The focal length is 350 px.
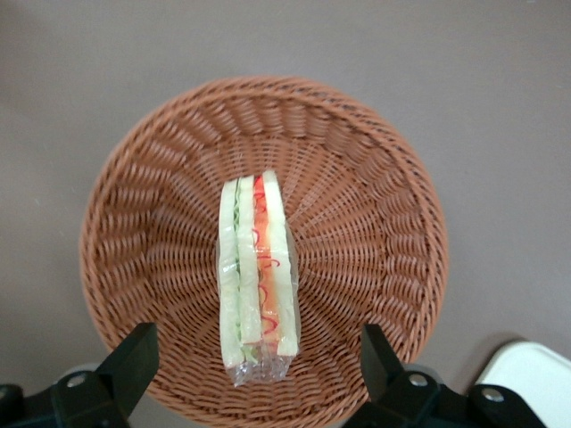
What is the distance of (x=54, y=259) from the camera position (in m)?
0.330

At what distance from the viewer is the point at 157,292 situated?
0.318m

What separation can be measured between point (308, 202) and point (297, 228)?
0.025 m

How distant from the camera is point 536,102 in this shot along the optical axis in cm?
31.9

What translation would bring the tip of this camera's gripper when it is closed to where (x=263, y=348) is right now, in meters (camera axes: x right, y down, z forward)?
(-0.002, 0.024, 0.041)

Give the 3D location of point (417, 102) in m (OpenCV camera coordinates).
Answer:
(0.119, -0.108, 0.318)

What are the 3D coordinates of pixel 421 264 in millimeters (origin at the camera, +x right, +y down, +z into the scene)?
(110, 38, 284)

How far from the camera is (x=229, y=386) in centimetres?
31.3

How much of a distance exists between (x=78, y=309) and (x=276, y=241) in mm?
240

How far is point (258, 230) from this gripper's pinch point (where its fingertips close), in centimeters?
7.4

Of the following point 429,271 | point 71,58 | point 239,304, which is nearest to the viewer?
point 239,304

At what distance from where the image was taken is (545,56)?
0.315 metres

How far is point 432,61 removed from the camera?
31.4 cm

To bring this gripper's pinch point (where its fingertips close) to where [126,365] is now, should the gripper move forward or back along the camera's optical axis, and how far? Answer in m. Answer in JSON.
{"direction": "back", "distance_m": 0.045}

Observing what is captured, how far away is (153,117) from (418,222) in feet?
0.728

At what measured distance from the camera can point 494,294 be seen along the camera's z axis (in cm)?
33.7

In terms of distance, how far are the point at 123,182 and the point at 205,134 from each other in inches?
3.02

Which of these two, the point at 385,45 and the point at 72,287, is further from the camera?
the point at 72,287

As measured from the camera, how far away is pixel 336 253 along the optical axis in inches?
12.51

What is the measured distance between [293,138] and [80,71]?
203 millimetres

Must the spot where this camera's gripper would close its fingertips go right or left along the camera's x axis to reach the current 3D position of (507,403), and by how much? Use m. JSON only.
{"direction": "right", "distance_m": 0.071}

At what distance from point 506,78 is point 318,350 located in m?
0.306

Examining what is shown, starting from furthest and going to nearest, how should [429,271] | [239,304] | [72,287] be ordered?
[72,287], [429,271], [239,304]

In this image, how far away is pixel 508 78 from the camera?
0.316 metres

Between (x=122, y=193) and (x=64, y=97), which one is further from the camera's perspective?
(x=64, y=97)

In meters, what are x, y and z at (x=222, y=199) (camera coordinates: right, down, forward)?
(-0.047, -0.014, 0.250)

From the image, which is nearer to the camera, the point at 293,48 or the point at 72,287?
the point at 293,48
